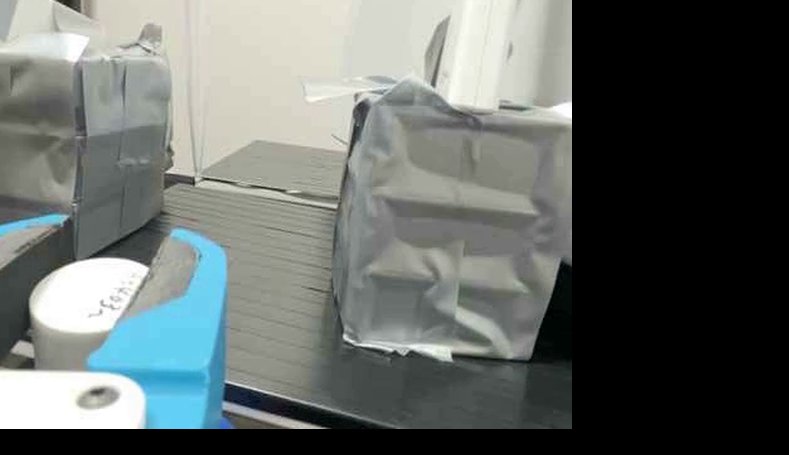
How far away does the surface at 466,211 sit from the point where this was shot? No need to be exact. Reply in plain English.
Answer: About 24 centimeters from the camera.
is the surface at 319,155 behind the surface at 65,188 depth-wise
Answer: yes
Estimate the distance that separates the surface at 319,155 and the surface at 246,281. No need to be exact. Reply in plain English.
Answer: approx 38 centimeters
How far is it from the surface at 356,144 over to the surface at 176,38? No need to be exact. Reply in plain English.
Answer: Estimated: 89 centimeters.
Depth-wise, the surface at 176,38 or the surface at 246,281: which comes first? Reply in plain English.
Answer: The surface at 246,281 sits closer.
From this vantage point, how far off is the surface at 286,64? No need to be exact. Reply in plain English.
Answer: 100 centimeters, roughly.
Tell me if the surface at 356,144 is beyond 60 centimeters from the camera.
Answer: no
